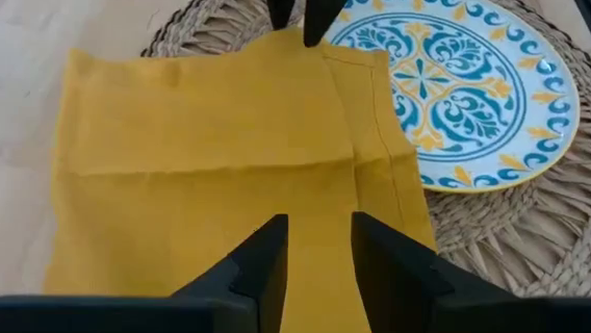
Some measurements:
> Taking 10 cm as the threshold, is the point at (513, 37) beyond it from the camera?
yes
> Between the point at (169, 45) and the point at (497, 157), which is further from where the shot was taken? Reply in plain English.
The more distant is the point at (169, 45).
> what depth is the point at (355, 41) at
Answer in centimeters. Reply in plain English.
It's about 27.2 cm away.
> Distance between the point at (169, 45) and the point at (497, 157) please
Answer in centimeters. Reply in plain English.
They're about 26.1 cm apart.
